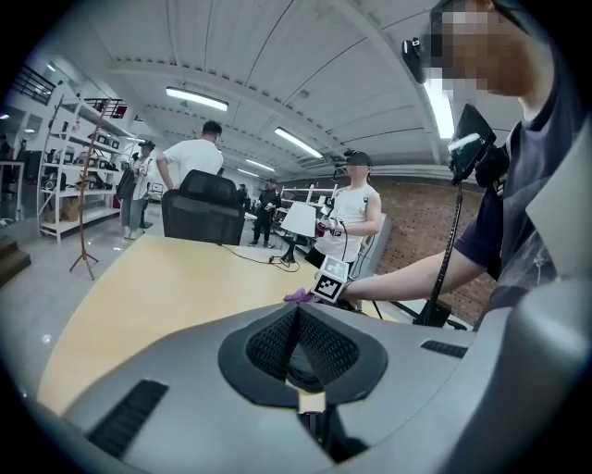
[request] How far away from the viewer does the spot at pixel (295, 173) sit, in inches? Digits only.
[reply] 199.9
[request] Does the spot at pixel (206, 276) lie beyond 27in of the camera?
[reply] No
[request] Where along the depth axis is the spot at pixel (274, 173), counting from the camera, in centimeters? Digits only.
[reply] 539.9
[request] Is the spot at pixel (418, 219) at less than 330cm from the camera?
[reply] Yes
